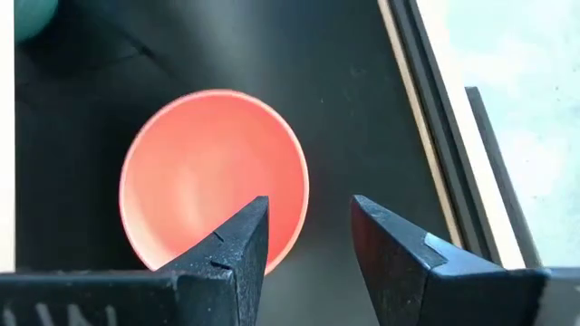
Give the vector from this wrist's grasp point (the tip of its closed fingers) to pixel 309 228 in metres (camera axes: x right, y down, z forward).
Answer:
(0.009, 0.043, 0.173)

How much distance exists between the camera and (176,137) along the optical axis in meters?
0.27

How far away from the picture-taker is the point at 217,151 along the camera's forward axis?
0.29 meters

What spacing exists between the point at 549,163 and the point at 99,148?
1.29m

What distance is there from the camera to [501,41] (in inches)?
43.53

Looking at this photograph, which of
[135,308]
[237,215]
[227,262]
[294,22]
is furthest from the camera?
[294,22]

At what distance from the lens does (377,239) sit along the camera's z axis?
8.5 cm

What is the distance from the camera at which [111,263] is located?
301mm

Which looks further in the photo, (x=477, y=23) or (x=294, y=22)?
(x=477, y=23)

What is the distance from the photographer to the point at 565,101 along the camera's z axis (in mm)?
1031

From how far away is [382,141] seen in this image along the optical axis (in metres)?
0.29

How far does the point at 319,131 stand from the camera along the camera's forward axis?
296mm

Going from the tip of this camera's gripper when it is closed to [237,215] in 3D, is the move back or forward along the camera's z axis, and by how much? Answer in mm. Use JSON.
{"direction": "back", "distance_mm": 21}

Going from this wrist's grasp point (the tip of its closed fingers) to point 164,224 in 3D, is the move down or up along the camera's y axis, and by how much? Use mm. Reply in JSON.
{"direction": "down", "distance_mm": 35}

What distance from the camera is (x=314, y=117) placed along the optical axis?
0.30 meters

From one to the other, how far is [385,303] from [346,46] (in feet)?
0.91

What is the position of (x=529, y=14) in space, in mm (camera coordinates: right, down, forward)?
(903, -559, 1103)

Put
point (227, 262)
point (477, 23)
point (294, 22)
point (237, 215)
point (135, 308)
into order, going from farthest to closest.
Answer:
point (477, 23) → point (294, 22) → point (237, 215) → point (227, 262) → point (135, 308)

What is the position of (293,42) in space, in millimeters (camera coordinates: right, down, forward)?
(5, -129, 314)

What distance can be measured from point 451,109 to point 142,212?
0.29 metres

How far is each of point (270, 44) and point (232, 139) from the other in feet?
0.37

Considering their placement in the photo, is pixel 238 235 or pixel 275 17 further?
pixel 275 17

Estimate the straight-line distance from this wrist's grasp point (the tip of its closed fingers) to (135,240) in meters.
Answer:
0.18

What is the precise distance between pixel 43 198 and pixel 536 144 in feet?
4.37

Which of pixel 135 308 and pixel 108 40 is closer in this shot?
pixel 135 308

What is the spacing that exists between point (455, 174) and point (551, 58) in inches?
47.22

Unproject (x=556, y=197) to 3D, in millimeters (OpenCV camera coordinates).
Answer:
(896, 113, 983)
